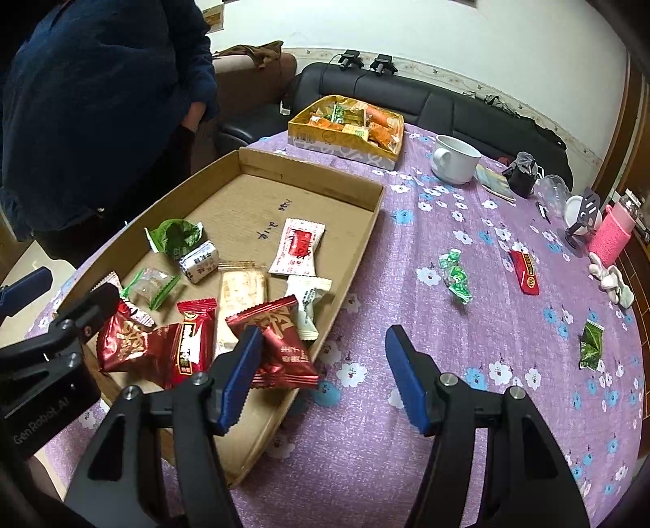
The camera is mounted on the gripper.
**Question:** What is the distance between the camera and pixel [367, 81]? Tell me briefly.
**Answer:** Along the camera's viewing axis, pixel [367, 81] is 112.8 centimetres out.

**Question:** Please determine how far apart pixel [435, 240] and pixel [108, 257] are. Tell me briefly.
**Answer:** Pixel [435, 240] and pixel [108, 257] sit about 34.0 centimetres from each other.

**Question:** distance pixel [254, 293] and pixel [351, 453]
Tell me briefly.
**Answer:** The vector from pixel [254, 293] to pixel [351, 453] has a length of 13.2 centimetres.

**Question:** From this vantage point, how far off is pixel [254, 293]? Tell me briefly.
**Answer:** The camera is separated from pixel [254, 293] by 18.3 centimetres.

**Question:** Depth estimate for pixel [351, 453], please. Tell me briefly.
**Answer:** The camera is separated from pixel [351, 453] by 12.4 centimetres.

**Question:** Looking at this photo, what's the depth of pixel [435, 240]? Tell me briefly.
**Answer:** The camera is separated from pixel [435, 240] by 26.2 centimetres.

